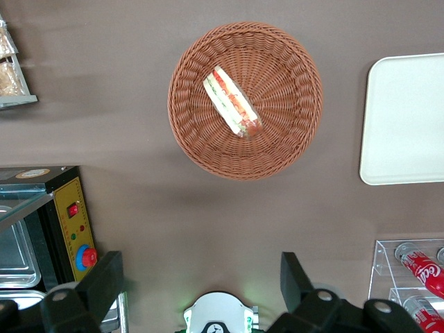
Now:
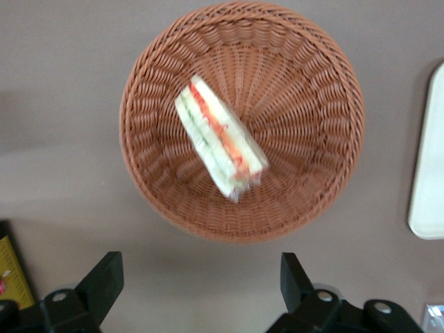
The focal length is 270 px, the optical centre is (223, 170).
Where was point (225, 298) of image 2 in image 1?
[229, 231]
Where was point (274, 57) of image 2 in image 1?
[267, 56]
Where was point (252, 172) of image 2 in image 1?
[251, 119]
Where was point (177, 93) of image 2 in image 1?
[204, 77]
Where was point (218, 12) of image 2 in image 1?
[233, 27]
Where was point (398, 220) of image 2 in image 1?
[353, 174]
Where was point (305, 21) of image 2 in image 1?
[285, 34]
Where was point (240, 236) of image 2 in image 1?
[242, 175]
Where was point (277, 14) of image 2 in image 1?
[269, 29]
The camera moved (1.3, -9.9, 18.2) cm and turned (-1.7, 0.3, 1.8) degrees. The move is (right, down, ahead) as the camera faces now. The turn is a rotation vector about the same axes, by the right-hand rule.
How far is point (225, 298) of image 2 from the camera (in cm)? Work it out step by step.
Match in image 1: (229, 231)
Lens distortion: small
Corrected for the turn = (229, 231) rotated by (1.7, -0.3, -1.8) degrees = (229, 222)
Shift in y = 222 - 298 = -76 px
Pixels from centre = 222 - 170 = 52 px
Depth = (focal length × move down - pixels from centre × move ahead) / shift = (270 × (-9.9) - 52 × 18.2) / (-76) = (-2673 - 946.4) / (-76) = -3619.4 / (-76) = 47.6 cm
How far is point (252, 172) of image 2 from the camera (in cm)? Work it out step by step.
Match in image 1: (251, 119)
Lens distortion: small
Corrected for the turn = (251, 119) rotated by (1.7, -0.3, -1.8) degrees = (248, 110)
Shift in y = 110 - 172 = -62 px
Pixels from centre = 110 - 170 = -60 px
Depth = (focal length × move down - pixels from centre × move ahead) / shift = (270 × (-9.9) - (-60) × 18.2) / (-62) = (-2673 - (-1092)) / (-62) = -1581 / (-62) = 25.5 cm
